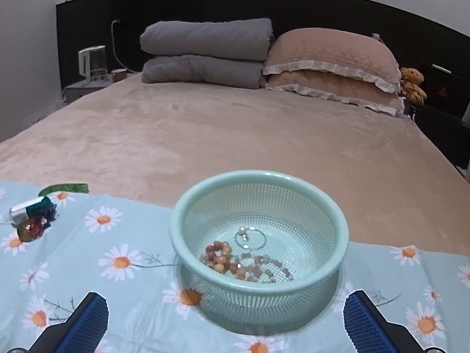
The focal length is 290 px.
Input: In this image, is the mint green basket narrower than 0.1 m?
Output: No
